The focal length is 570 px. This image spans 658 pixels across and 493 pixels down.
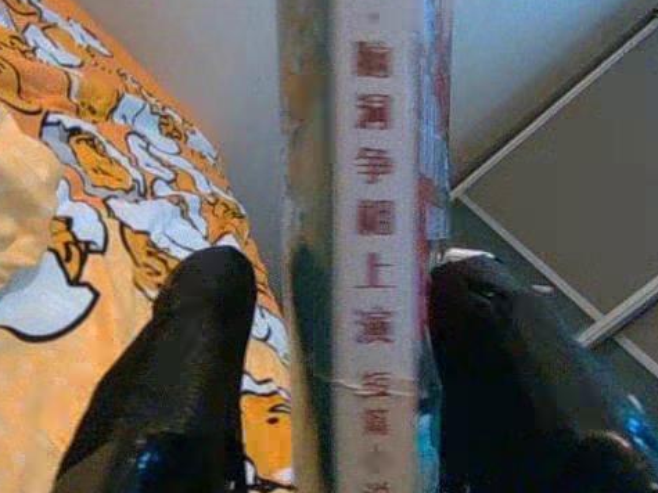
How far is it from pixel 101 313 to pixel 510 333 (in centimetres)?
47.3

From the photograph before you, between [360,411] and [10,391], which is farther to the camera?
[10,391]

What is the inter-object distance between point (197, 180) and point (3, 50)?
0.393m

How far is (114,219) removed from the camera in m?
0.629

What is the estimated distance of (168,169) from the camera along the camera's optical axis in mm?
955

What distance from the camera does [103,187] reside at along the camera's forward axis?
0.694 m

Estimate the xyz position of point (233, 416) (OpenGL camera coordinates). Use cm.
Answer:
(-1.2, -2.1, -7.1)

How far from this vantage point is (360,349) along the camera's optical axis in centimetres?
6.5

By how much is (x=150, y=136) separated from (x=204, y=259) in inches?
39.33

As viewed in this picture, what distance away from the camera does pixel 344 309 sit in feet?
0.212

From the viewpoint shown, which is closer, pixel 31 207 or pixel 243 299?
pixel 243 299

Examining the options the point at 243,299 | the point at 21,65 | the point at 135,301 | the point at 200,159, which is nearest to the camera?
the point at 243,299

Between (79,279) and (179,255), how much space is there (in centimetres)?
23.6

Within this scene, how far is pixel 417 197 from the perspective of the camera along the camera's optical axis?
6.4cm

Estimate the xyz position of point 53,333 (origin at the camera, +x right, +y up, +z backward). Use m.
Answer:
(-0.214, -0.067, -0.427)

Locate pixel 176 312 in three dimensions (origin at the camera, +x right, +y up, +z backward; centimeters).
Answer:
(-2.2, -0.9, -7.9)

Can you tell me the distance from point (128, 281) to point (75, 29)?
31.78 inches

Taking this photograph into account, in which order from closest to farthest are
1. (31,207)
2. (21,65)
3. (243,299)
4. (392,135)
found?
(392,135), (243,299), (31,207), (21,65)

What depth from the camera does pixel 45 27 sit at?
3.156ft

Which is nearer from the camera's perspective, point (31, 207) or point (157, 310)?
point (157, 310)

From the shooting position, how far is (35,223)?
1.426ft

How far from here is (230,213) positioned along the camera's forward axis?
106.3 cm
